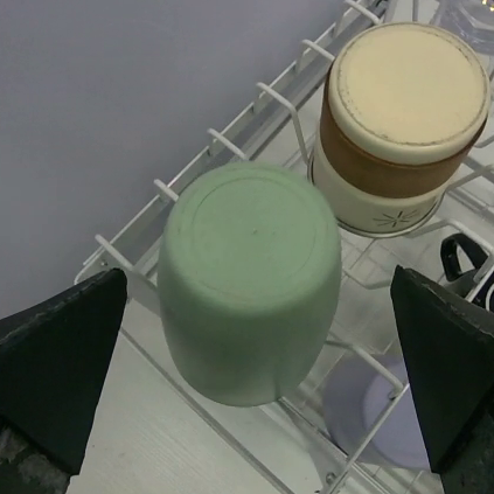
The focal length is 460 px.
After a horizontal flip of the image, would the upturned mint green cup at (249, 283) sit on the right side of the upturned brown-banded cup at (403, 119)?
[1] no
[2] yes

2

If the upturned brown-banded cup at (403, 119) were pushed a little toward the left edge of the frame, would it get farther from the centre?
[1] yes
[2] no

2

